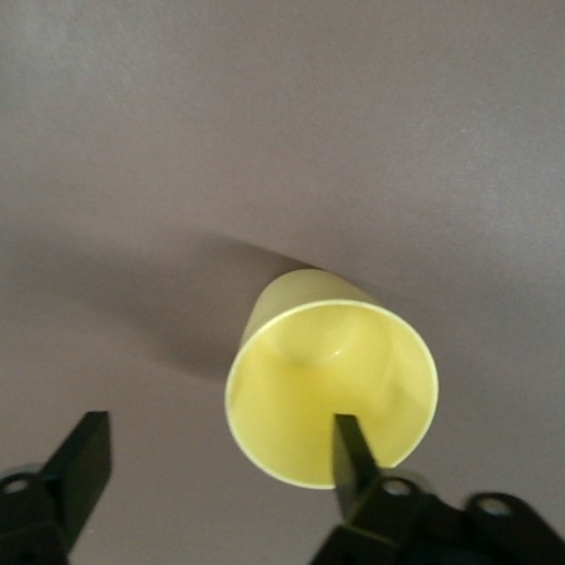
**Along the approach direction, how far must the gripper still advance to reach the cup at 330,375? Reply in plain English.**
Estimated 8.7 cm.

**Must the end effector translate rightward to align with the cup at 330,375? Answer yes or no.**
yes

